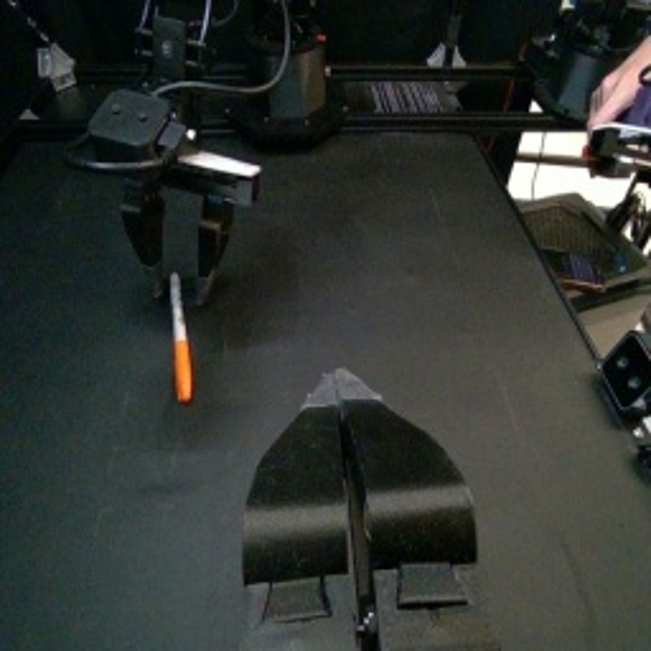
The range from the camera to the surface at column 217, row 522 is 12.4 inches.
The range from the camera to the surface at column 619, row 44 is 26.1 inches.
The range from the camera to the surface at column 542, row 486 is 13.4 inches.
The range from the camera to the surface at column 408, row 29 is 30.4 inches.
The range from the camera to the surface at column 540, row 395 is 15.5 inches.
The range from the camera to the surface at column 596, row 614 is 11.4 inches.
